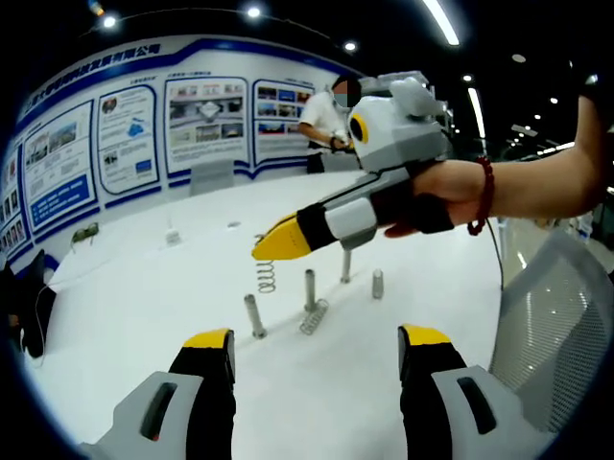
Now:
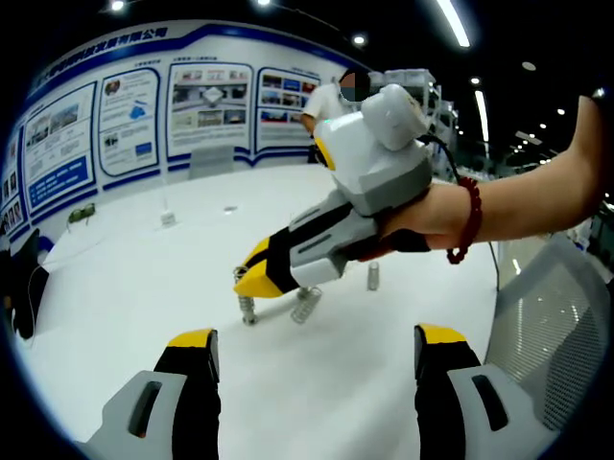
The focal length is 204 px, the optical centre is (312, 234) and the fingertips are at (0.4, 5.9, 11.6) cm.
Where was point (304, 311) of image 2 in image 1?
[312, 323]
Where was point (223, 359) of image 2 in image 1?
[238, 362]
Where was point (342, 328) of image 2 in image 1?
[350, 337]
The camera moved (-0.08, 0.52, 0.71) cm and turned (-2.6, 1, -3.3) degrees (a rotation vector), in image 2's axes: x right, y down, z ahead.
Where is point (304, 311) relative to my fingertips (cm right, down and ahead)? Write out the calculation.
Match in image 1: (312, 323)
Lens distortion: small
With the camera's turn undone = (312, 323) rotated by (2.6, -1, 3.3) degrees = (304, 312)
Disparity in y = 312 - 311 = 1 px, too small to triangulate
Estimated depth: about 22.2 cm
Right of the camera: about -0.9 cm
Down from the camera: about 8.9 cm
From the fingertips = (right, down, depth) - fingertips = (-0.9, 8.9, 22.2) - (0.4, 5.9, 11.6) = (-1.3, 3.0, 10.6) cm
Is that point where the fingertips would close? no
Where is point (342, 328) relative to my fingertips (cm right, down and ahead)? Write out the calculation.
Match in image 1: (350, 337)
Lens distortion: small
With the camera's turn undone = (350, 337) rotated by (2.6, -1, 3.3) degrees = (340, 327)
Disparity in x = 340 - 342 = -2 px, too small to triangulate
Estimated depth: about 20.6 cm
Right of the camera: about 3.4 cm
Down from the camera: about 10.3 cm
From the fingertips = (right, down, depth) - fingertips = (3.4, 10.3, 20.6) - (0.4, 5.9, 11.6) = (3.0, 4.4, 9.0) cm
Is that point where the fingertips would close? no
